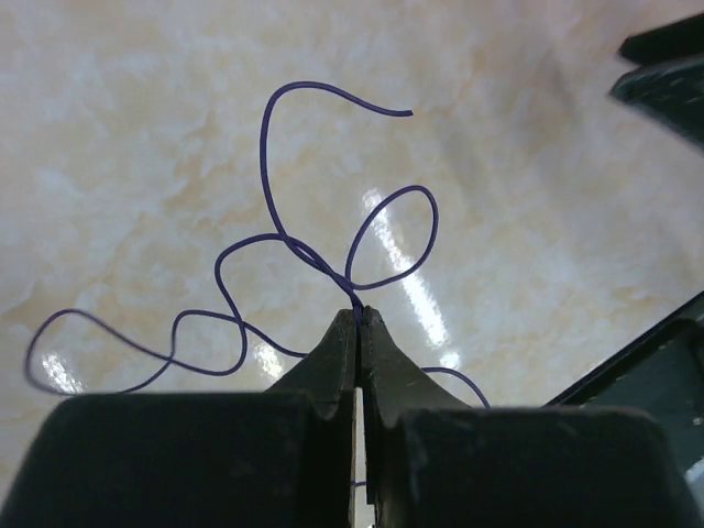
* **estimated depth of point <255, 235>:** 291 mm
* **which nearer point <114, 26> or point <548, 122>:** point <114, 26>
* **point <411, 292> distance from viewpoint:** 322 mm
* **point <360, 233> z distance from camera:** 311 mm
